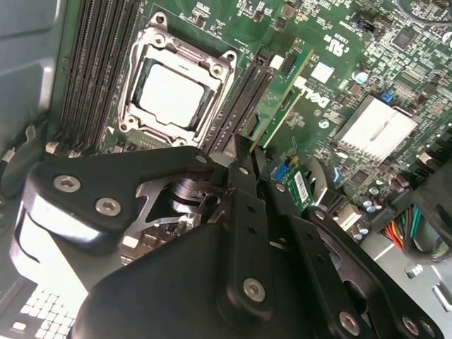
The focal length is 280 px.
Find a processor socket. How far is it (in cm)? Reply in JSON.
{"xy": [179, 86], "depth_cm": 21.5}
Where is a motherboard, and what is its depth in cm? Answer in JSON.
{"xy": [335, 85], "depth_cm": 21.5}
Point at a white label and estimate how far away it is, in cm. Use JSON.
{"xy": [299, 179], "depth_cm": 21.8}
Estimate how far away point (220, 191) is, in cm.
12.0
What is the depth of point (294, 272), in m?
0.086
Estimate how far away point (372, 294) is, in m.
0.093
